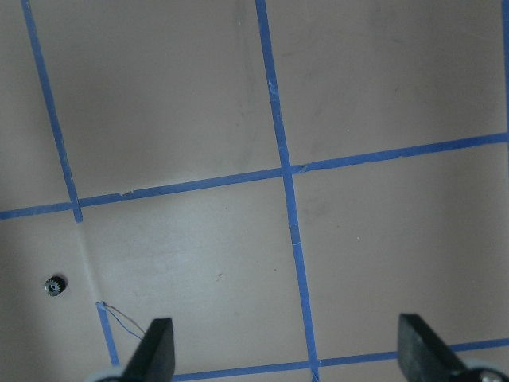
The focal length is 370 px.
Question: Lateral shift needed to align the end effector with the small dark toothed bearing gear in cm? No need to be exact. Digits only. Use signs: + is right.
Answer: -25

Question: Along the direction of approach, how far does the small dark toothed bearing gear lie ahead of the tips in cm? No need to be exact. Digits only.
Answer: 28

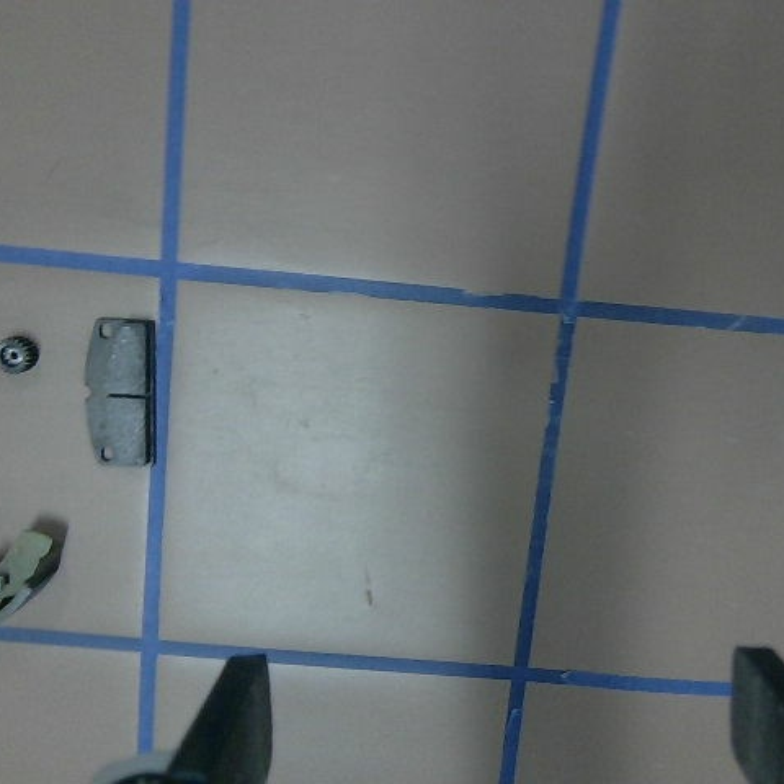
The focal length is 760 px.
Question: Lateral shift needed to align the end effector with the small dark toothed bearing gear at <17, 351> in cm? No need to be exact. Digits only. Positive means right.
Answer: -27

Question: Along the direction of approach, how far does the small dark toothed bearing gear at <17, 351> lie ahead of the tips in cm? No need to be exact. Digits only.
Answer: 32

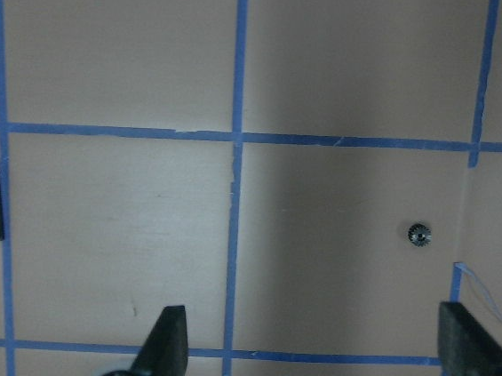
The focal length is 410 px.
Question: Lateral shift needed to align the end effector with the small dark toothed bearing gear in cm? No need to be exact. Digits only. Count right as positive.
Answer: 12

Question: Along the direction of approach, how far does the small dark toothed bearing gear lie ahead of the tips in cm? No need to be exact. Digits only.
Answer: 24

